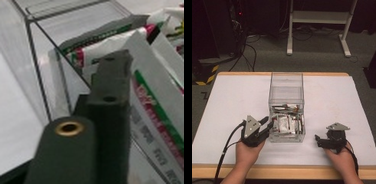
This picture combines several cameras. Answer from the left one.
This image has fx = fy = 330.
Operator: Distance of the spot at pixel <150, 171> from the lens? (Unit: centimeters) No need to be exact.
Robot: 12
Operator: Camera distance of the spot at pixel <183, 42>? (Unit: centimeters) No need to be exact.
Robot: 20
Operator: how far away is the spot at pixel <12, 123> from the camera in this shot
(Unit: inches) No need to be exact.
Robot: 11
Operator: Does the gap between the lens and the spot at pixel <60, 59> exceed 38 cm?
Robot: nope
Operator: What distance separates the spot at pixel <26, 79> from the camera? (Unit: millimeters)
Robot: 259
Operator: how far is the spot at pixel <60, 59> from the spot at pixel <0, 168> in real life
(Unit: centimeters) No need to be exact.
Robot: 11
